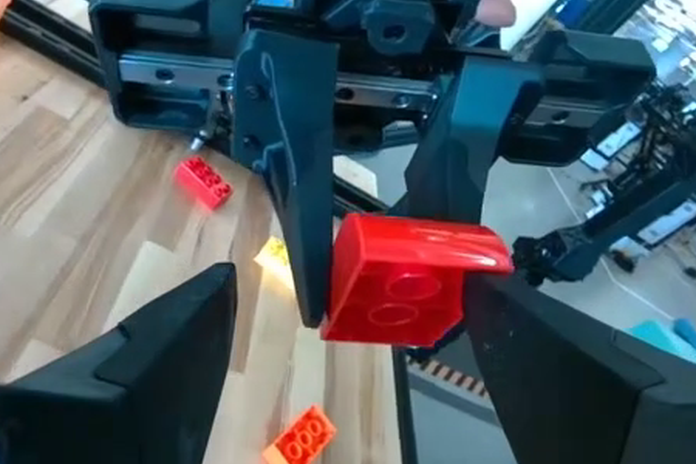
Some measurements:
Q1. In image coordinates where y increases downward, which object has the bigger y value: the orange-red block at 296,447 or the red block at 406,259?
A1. The orange-red block.

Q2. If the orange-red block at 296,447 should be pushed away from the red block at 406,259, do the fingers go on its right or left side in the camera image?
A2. Right.

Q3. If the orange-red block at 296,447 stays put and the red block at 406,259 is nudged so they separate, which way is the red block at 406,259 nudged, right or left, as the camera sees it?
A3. Right.

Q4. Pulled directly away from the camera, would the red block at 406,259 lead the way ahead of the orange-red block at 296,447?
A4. No.

